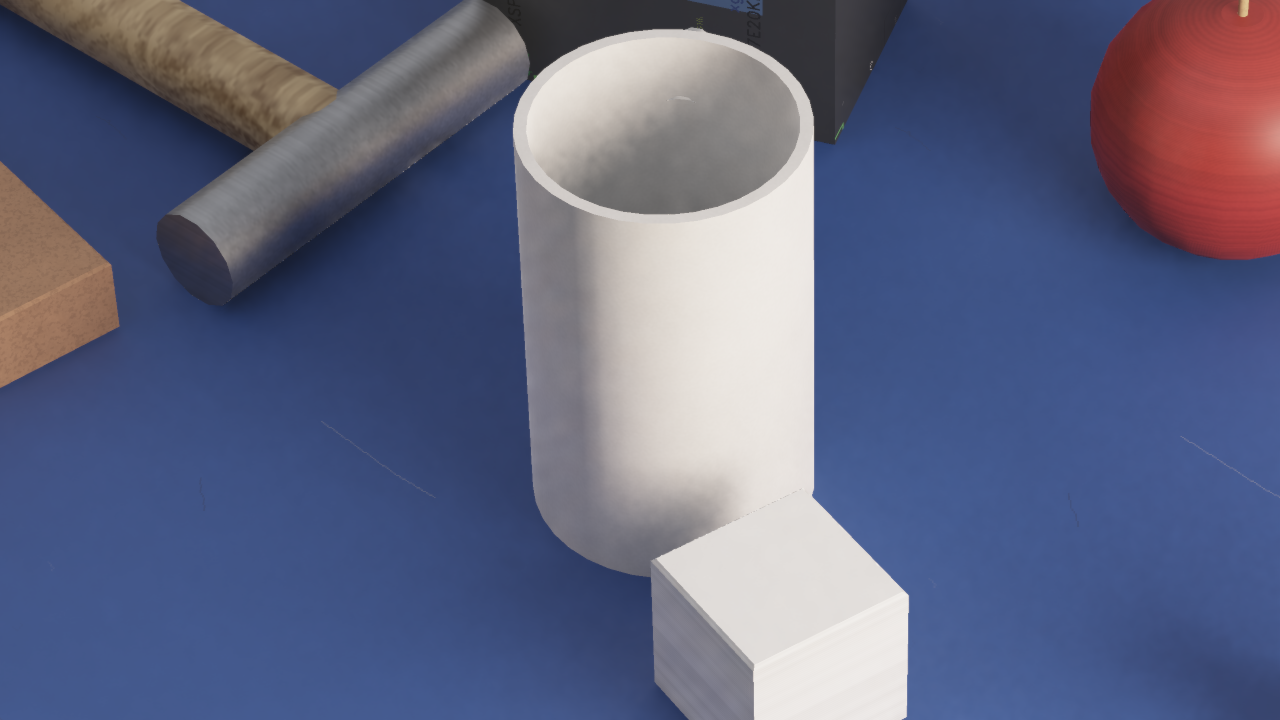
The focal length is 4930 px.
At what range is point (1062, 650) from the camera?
1.142 metres

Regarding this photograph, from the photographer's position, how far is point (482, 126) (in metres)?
1.284

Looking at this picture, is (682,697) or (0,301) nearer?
(682,697)

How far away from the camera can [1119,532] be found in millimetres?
1169

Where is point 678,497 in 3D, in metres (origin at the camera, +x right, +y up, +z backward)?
(0.009, -0.032, -1.144)

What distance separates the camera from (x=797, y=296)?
112.5 centimetres

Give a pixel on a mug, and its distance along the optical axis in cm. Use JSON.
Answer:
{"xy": [665, 302], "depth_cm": 110.2}

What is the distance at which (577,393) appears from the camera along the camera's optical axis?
1131mm

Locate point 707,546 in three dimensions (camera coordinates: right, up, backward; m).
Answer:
(0.015, -0.042, -1.111)

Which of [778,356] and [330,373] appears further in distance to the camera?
[330,373]

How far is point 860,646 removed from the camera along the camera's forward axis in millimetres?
1100

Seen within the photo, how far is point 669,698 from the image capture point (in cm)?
113.4

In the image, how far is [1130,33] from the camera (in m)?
1.217

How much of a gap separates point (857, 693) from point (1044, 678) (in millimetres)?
51

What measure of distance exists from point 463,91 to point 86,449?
0.144 metres

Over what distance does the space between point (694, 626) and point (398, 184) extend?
0.210 m

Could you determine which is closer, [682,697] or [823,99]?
[682,697]

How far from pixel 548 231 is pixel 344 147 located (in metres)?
0.151
